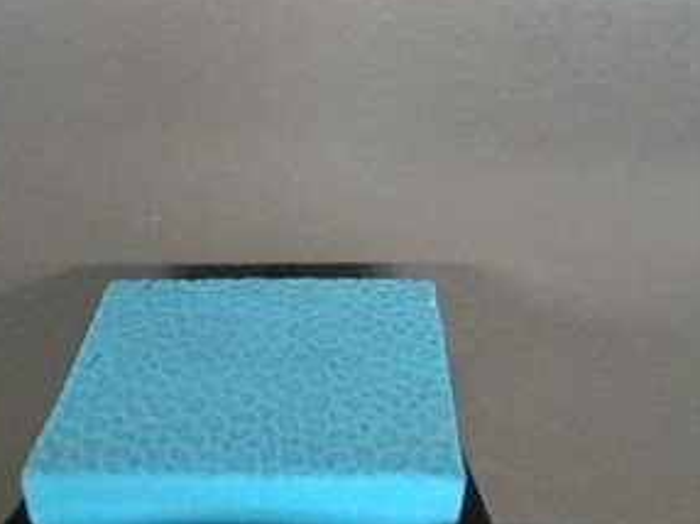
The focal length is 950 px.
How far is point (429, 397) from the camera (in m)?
0.135
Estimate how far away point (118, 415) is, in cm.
13.0
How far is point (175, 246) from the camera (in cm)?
18.5
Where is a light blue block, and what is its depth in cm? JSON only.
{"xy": [245, 476], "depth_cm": 11.8}
